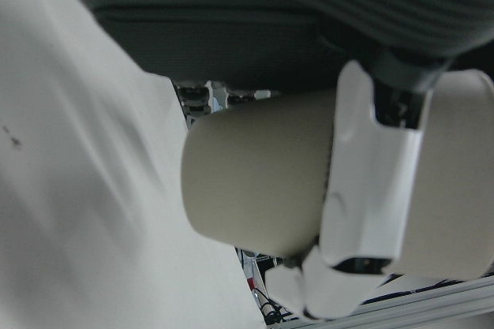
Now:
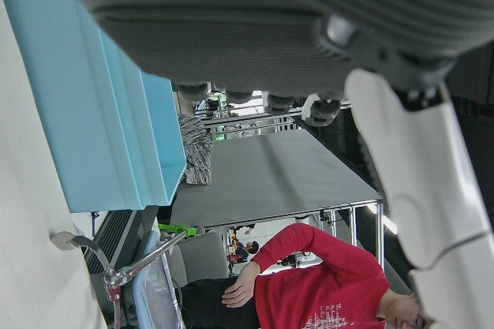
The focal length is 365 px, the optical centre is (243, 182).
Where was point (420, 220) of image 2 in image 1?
moved
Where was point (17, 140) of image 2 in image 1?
out of view
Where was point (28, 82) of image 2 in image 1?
out of view
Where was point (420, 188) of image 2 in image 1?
moved
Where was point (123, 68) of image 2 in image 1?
out of view
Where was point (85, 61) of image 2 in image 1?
out of view
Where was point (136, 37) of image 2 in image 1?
on the gripper
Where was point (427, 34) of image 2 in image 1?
on the gripper
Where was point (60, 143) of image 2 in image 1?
out of view
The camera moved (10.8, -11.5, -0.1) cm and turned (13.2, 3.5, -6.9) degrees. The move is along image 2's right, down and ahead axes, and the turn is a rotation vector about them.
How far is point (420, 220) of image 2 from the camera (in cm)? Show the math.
Match in image 1: it moved, so can't triangulate
Depth ≈ 9.0 cm
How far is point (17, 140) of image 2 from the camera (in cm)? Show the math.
Match in image 1: out of view, so can't triangulate
Depth ≈ 36.2 cm
